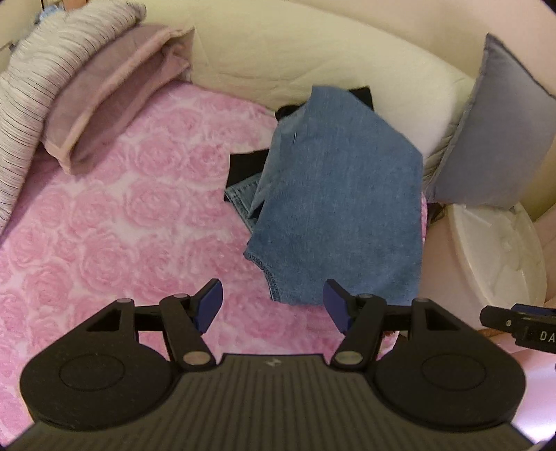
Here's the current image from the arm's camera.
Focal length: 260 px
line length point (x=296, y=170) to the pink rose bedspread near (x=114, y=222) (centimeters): 35.4
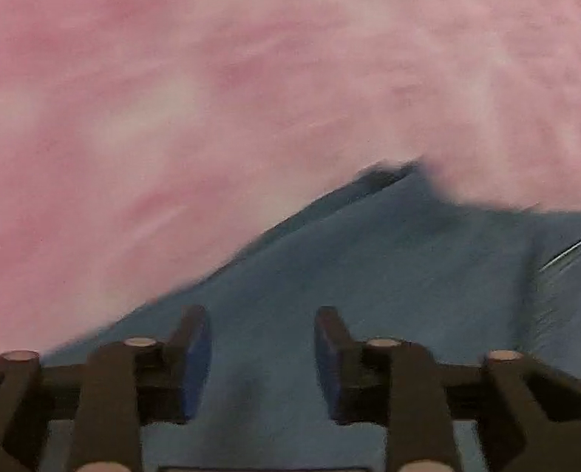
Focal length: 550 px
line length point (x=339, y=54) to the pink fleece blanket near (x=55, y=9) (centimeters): 17.8
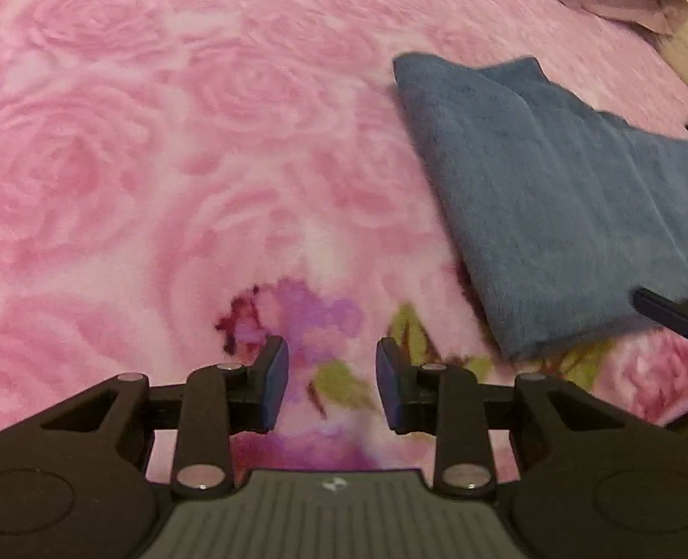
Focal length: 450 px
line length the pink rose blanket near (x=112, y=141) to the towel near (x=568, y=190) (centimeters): 30.0
